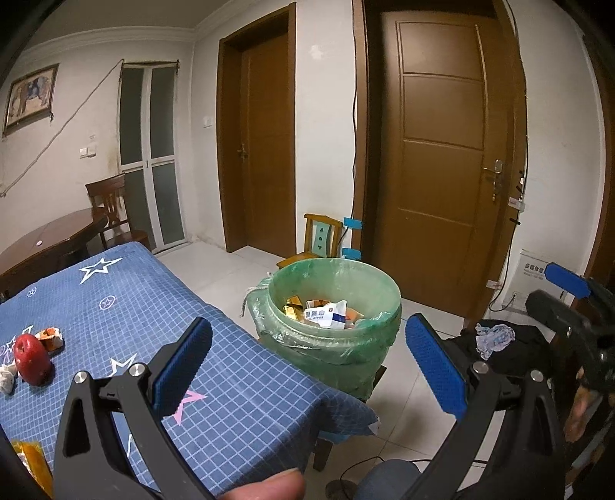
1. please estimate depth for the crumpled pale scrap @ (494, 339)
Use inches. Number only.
35.4
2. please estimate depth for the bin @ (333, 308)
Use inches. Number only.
16.9
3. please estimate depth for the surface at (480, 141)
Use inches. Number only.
38.8
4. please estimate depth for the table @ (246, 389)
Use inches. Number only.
8.9
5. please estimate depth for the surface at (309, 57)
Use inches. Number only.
48.2
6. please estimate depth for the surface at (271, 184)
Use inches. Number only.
80.8
